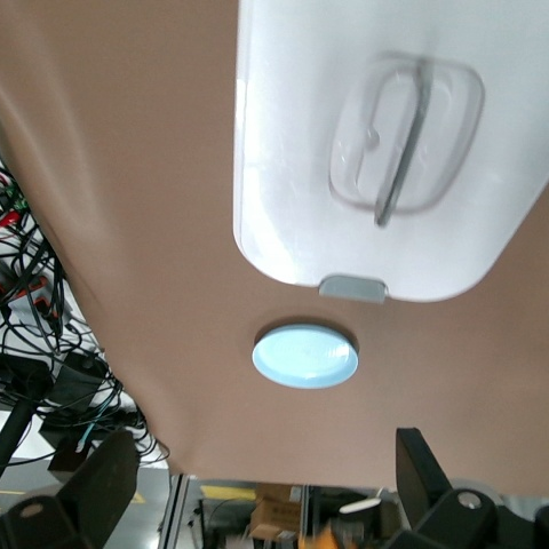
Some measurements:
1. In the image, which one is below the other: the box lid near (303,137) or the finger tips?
the finger tips
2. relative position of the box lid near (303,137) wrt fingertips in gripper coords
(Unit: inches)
right by 0.7 inches, up by 5.6 inches, forward by 7.0 inches
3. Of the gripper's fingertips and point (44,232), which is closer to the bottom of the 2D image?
the gripper's fingertips
